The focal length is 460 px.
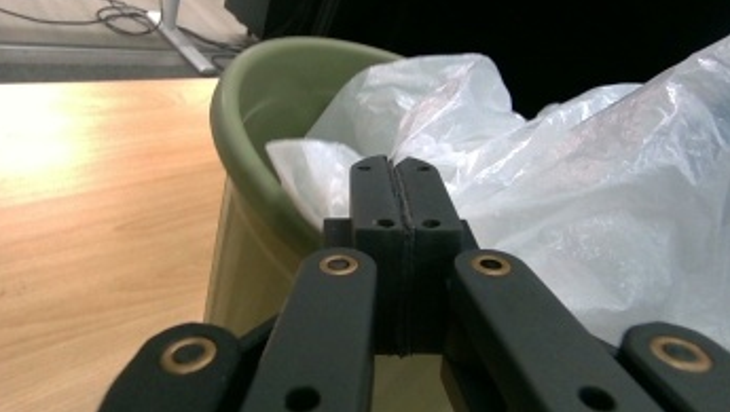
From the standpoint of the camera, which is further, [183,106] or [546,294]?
[183,106]

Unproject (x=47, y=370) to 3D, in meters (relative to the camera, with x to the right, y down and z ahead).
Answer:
(-0.181, 0.094, 0.258)

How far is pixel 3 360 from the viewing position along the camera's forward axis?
0.829ft

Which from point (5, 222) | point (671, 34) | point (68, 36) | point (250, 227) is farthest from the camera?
point (68, 36)

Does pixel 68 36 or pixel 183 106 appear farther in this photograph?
pixel 68 36

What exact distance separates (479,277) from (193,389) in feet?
0.14

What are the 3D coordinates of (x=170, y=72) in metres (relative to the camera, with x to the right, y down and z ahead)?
(-0.750, -0.514, 1.760)

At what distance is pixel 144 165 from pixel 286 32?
1.67 metres

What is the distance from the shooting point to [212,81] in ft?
1.91

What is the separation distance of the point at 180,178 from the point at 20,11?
1790 mm

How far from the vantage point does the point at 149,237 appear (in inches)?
14.06

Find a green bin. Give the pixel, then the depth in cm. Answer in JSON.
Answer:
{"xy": [263, 115], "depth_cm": 23.9}

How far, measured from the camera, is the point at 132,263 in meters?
0.33

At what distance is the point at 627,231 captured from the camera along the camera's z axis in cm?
12.2

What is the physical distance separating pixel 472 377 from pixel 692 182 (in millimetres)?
94

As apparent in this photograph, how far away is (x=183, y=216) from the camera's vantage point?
1.272ft

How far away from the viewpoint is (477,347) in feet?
0.22

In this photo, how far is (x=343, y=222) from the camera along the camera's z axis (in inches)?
3.85
